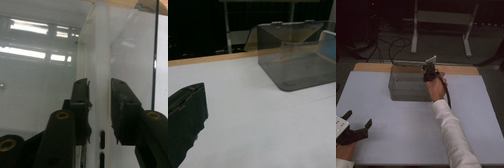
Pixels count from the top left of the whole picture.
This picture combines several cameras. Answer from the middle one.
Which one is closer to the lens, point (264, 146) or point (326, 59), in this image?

Point (264, 146).

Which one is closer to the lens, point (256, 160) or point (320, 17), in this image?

Point (256, 160).

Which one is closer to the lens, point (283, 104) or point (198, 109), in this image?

Point (198, 109).

